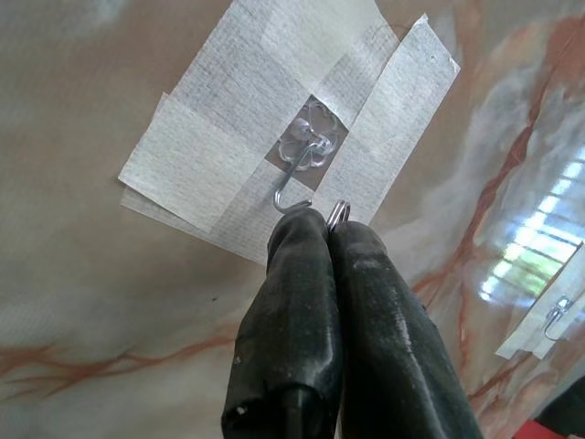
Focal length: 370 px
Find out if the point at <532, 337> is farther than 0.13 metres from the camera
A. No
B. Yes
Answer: B
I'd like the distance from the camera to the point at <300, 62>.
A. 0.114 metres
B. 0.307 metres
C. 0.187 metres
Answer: A
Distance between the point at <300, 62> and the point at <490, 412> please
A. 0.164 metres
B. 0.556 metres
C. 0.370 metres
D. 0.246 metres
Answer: C
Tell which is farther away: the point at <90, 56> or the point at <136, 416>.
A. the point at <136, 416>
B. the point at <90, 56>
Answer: A
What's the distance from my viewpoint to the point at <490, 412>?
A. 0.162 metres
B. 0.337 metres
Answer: B
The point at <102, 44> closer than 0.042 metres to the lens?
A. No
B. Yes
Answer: A
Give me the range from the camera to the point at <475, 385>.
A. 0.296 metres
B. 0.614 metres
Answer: A
